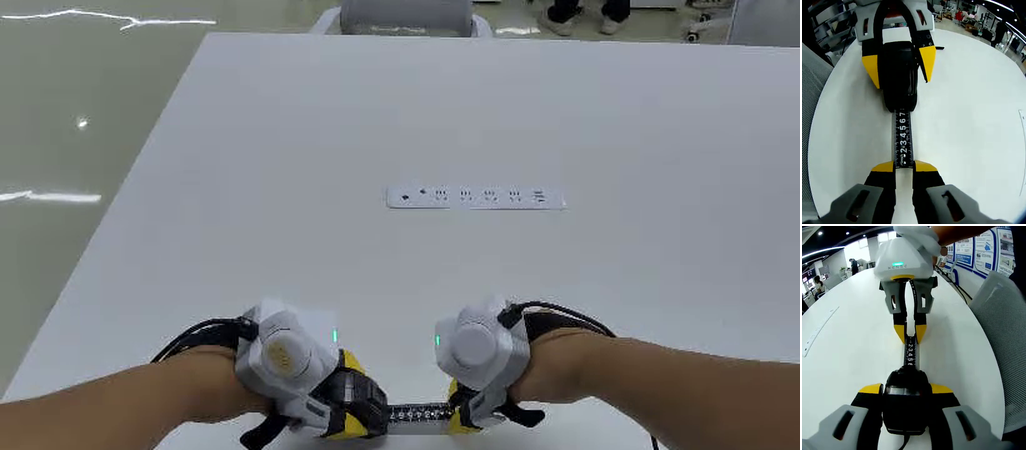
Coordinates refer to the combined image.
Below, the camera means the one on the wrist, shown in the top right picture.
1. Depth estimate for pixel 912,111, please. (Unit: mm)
I'd say 154 mm.
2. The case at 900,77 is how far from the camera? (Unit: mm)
Somewhere near 106 mm.
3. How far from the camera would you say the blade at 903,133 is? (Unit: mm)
Maybe 121 mm.
